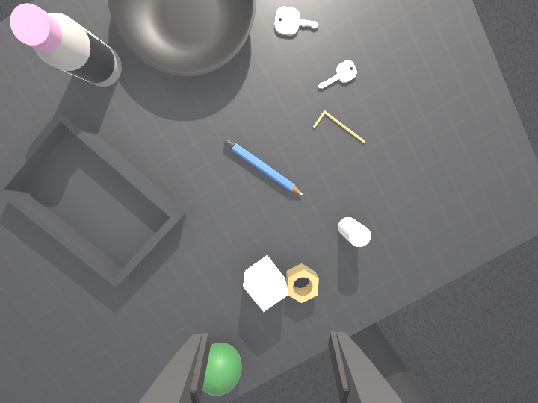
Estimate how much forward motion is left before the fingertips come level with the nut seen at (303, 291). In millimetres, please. 181
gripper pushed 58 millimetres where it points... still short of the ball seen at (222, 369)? Yes
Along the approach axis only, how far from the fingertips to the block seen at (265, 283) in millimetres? 156
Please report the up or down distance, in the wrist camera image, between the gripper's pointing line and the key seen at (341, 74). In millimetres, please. 77 up
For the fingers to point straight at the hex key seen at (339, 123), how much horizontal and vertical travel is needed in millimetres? 86 right, then 25 up
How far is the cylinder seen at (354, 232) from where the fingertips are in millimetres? 218
